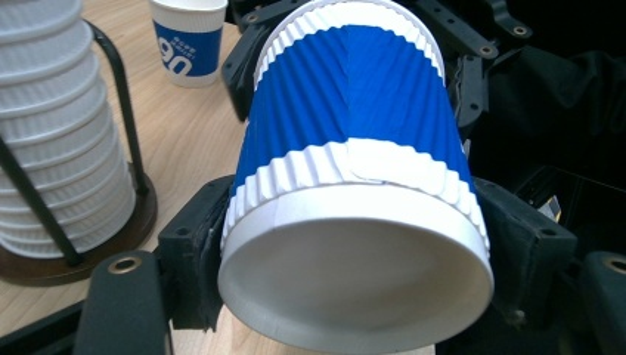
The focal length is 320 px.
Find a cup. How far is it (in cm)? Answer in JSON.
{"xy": [353, 148], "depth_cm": 5.8}
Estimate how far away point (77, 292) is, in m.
0.193
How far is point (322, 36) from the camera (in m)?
0.083
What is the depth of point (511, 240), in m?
0.065
